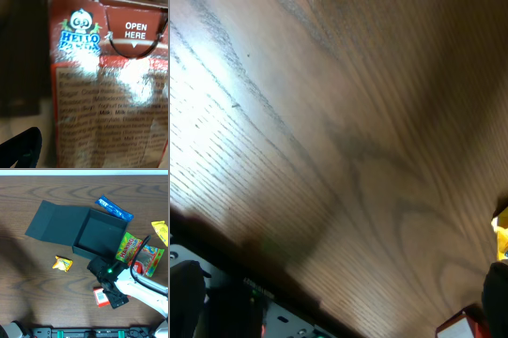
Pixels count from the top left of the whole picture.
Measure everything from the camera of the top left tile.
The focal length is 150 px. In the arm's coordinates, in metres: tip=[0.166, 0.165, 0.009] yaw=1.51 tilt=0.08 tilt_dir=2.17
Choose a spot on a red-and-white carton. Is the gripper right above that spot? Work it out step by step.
Red-and-white carton: at (122, 70)
Spot straight below the gripper: (104, 116)
Error right in the picture ~ 0.004 m
Error up in the picture ~ 0.050 m
Picture right, in the arm's axes = (cos(yaw), sin(yaw)) = (cos(1.51), sin(1.51)) = (0.061, 0.998)
Picture up, in the arm's axes = (-sin(yaw), cos(yaw)) = (-0.998, 0.061)
Move = error right * picture right + error up * picture up = 0.004 * (0.061, 0.998) + 0.050 * (-0.998, 0.061) = (-0.050, 0.007) m
Target = tip + move = (0.166, 0.165) + (-0.050, 0.007) = (0.116, 0.172) m
Length of the move = sqrt((-0.050)**2 + 0.007**2) = 0.050 m
Lined up (within 0.02 m)? 0.050 >= 0.02, so no
